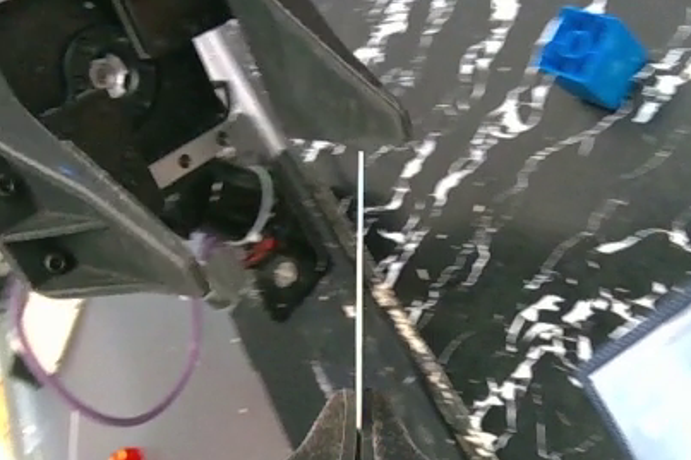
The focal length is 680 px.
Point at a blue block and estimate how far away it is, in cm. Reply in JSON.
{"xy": [594, 55], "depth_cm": 32.1}
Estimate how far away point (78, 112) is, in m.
0.234
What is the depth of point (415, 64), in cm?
45.9
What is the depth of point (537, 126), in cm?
38.5
